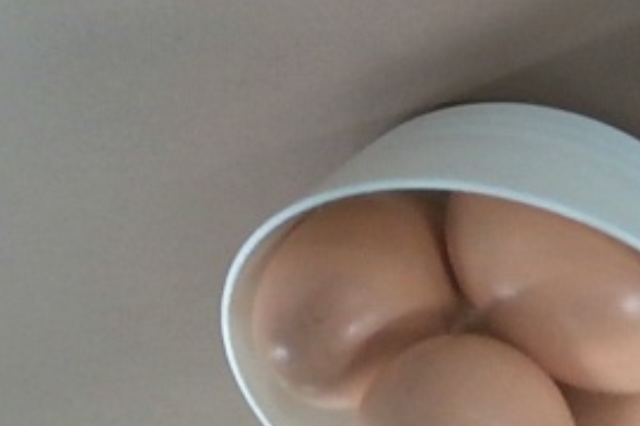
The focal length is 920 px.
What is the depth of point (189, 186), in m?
0.25
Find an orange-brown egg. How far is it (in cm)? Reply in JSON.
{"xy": [355, 284], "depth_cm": 18.3}
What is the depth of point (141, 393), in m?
0.32
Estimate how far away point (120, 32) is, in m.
0.22
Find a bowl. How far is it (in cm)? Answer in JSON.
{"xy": [555, 160], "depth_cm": 16.5}
